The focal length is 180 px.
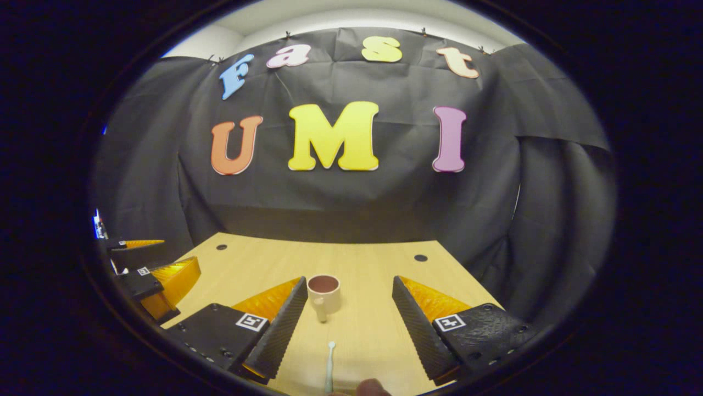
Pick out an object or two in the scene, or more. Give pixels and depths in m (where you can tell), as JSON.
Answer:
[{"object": "cup", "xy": [323, 293], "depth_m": 0.345}, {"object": "pale toothbrush", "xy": [329, 366]}, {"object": "black cloth wall", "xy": [351, 203], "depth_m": 0.680}]

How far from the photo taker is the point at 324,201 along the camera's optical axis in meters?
0.686

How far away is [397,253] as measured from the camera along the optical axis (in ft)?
2.153

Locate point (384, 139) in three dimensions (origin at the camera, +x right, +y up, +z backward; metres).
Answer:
(0.132, 0.316, -0.606)

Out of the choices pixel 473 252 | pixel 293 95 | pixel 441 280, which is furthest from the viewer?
pixel 473 252

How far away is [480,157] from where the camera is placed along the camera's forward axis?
0.601 m

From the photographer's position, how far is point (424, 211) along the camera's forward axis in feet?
2.242

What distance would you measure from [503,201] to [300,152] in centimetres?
96.3

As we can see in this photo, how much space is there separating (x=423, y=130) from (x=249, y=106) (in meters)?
0.780

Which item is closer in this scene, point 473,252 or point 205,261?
point 205,261

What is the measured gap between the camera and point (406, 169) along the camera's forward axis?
62.5cm

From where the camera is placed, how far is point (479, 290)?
15.48 inches

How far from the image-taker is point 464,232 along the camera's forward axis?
0.703m

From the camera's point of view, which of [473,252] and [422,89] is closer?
[422,89]

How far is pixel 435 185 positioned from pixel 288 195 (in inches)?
23.16

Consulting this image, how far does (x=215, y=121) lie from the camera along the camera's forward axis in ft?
1.966

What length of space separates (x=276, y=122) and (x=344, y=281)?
0.727 m

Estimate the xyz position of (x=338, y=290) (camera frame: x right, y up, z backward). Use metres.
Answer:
(-0.023, -0.186, -0.364)
